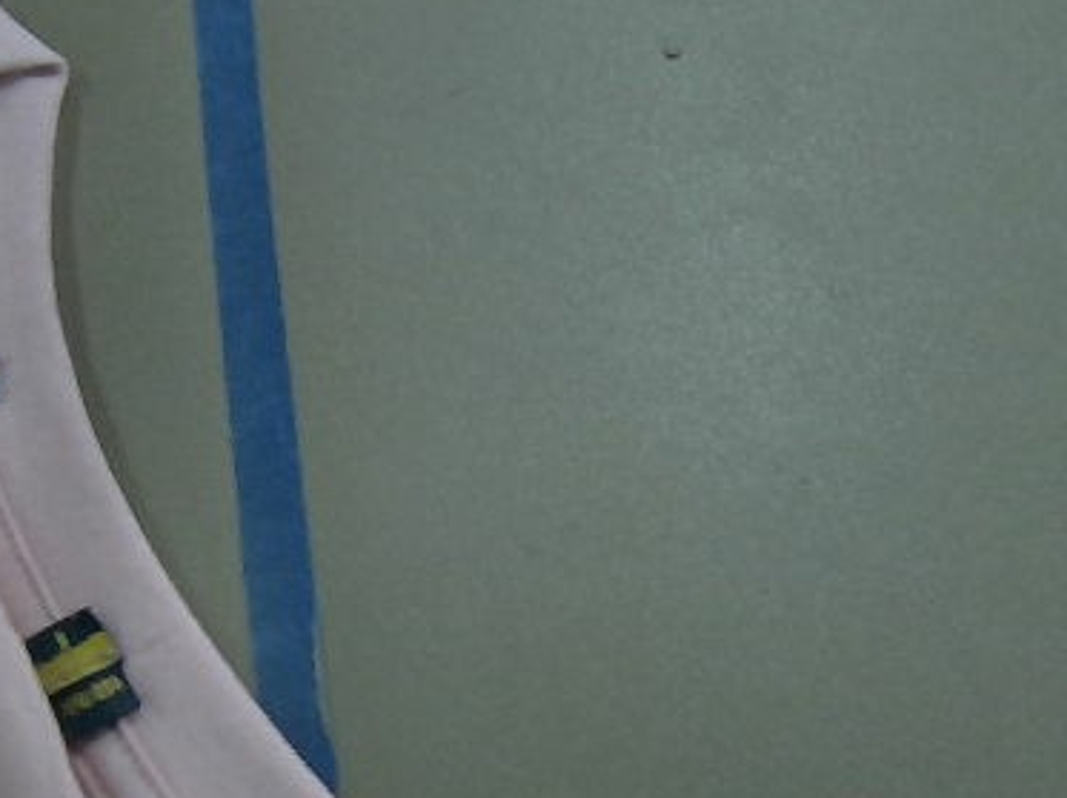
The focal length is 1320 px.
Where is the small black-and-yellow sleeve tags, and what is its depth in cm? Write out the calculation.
Position in the image: (84, 676)
Edges: (61, 621), (108, 728)
Size in the image = √((108 − 61)² + (728 − 621)²) = 117 px
Real size ≈ 1.7 cm
Depth = focal length × real size / size in the image = 1320 × 1.7 / 117 = 19.2 cm
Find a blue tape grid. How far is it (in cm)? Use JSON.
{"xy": [241, 336], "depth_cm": 20.5}
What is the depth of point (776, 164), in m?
0.215
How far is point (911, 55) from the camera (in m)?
0.222
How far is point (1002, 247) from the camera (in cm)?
20.9
